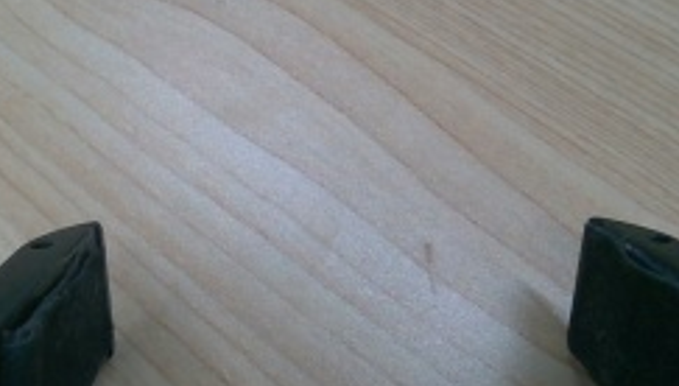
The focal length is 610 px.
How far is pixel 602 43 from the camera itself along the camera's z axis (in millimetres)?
142

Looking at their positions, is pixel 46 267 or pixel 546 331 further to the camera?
pixel 546 331

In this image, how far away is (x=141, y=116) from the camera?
12.3cm

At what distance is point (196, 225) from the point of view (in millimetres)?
111

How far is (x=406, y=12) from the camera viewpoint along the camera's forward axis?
143 millimetres

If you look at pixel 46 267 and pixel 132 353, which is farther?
pixel 132 353

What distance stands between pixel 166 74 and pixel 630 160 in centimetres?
9.7

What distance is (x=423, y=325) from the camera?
0.342ft

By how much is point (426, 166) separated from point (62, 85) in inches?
3.05

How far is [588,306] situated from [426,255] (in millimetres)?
31

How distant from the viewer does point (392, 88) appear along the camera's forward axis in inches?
5.17

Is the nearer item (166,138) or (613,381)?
(613,381)

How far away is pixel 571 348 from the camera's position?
0.339 feet

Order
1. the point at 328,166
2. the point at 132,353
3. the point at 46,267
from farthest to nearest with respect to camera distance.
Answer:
the point at 328,166 → the point at 132,353 → the point at 46,267

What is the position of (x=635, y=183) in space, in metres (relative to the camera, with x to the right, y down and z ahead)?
(0.057, -0.002, 0.123)

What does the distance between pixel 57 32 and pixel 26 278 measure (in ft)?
0.278

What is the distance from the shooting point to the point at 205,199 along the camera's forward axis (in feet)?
0.372

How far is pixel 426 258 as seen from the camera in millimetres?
111

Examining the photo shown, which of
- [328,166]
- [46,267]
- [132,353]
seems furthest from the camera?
[328,166]

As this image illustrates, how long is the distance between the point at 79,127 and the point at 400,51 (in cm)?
7.1

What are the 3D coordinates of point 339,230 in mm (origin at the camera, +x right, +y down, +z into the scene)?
(0, 7, 113)

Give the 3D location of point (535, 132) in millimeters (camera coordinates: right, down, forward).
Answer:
(39, -12, 128)

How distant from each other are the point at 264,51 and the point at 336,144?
0.095 feet
